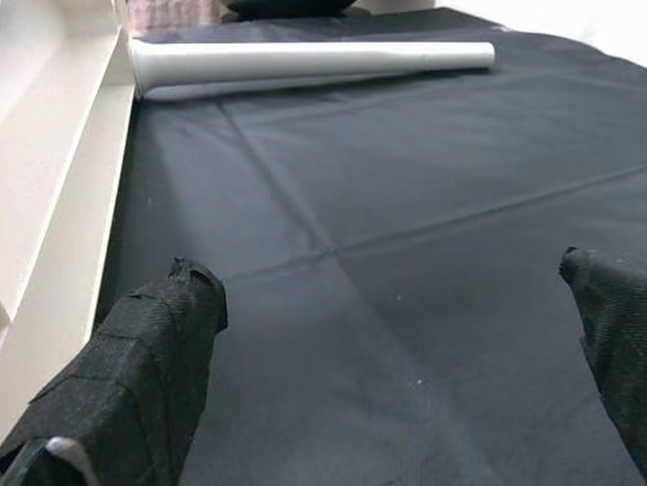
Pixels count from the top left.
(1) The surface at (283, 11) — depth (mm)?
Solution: 914 millimeters
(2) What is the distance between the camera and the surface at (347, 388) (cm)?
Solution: 23.9 centimeters
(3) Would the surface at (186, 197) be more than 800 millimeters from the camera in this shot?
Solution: no
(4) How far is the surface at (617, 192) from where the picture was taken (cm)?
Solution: 37.8 centimeters
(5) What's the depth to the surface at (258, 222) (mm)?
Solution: 355 millimeters
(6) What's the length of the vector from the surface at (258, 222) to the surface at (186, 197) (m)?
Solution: 0.064 meters
